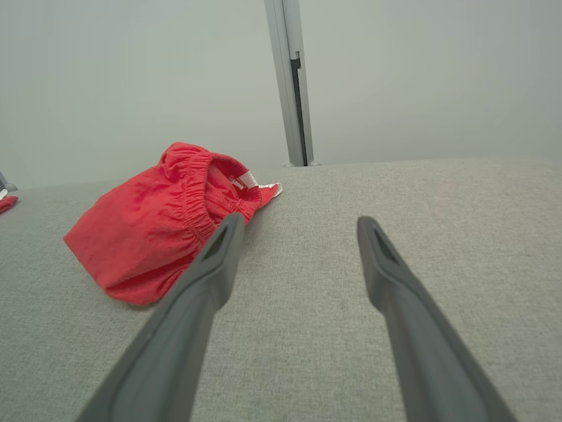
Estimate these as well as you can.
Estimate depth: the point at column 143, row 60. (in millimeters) About 671 mm.
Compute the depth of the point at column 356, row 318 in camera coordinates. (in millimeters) About 195 mm.
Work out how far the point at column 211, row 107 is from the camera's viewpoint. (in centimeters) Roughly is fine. About 70 cm.
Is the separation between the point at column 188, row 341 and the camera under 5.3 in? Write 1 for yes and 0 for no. 1
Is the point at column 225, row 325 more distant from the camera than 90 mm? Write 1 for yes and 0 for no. 1
